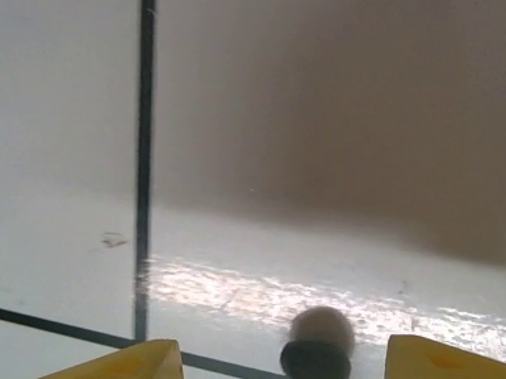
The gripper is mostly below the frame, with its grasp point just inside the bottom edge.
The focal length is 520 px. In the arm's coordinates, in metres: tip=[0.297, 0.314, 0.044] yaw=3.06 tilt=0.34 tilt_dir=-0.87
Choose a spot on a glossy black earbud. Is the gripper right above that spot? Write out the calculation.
Glossy black earbud: pixel (318, 371)
Spot straight below the gripper: (313, 289)
Error right in the picture ≈ 0.002 m
Error up in the picture ≈ -0.017 m
Picture right, in the arm's axes = (cos(yaw), sin(yaw)) = (cos(3.06), sin(3.06)) = (-0.997, 0.082)
Picture up, in the arm's axes = (-sin(yaw), cos(yaw)) = (-0.082, -0.997)
Move = error right × picture right + error up × picture up = 0.002 × (-0.997, 0.082) + (-0.017) × (-0.082, -0.997) = (-0.001, 0.017) m
Target = tip + move = (0.297, 0.314) + (-0.001, 0.017) = (0.296, 0.331) m
Length of the move = √((-0.001)² + 0.017²) = 0.017 m
Lined up (within 0.02 m)? 0.017 < 0.02, so yes
